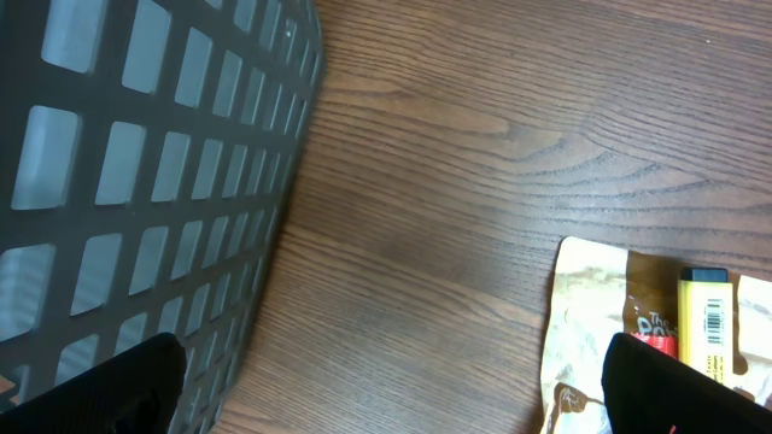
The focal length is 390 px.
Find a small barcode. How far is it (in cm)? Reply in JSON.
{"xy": [714, 308], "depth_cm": 22.1}
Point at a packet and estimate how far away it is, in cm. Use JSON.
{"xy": [615, 287], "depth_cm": 25.7}
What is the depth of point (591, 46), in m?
0.263
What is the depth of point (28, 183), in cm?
8.8
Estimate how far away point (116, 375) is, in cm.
7.2
